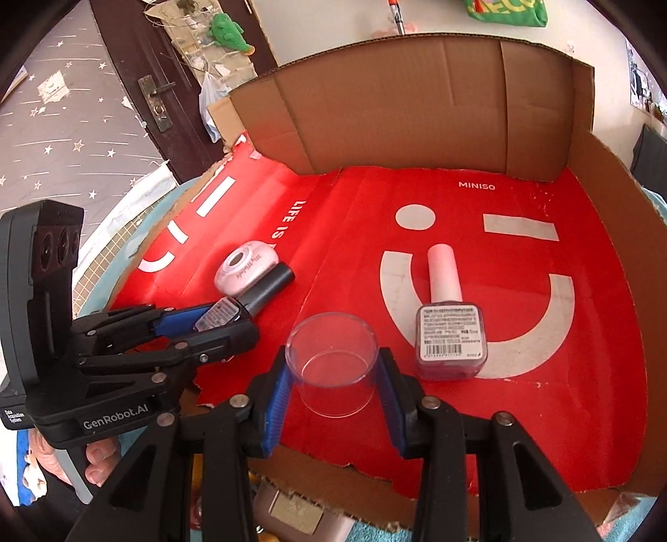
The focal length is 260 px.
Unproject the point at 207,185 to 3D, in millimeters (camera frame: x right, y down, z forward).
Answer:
(-132, -108, 228)

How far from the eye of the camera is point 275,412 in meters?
0.08

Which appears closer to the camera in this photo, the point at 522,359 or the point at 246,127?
the point at 522,359

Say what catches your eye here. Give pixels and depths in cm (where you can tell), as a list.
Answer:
- red-lined cardboard tray (521, 417)
- pink-capped polish (450, 334): 10.6 cm
- clear plastic cup (334, 363)

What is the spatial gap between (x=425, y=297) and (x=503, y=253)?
0.229 feet

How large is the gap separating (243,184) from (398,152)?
170mm

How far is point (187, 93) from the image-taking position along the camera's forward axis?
0.65 m

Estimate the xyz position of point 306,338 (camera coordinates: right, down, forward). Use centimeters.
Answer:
(-1.2, 2.1, 10.9)

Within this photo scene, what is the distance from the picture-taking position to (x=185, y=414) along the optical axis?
109 millimetres

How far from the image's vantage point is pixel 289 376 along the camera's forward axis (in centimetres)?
10.2

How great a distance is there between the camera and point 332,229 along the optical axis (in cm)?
20.3

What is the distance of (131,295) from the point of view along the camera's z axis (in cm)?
16.8

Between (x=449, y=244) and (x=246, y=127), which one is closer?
(x=449, y=244)

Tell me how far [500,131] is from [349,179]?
6.17 inches

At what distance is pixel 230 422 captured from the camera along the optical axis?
6.6 centimetres

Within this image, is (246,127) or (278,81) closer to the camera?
(278,81)

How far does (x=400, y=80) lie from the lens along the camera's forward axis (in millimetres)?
159

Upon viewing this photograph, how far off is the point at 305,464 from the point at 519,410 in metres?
0.10
